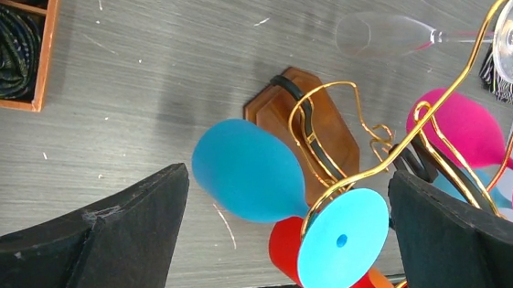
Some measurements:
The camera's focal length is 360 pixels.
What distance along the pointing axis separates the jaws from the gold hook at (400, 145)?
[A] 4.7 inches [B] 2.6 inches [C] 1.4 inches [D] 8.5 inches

B

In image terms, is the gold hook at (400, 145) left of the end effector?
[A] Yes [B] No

B

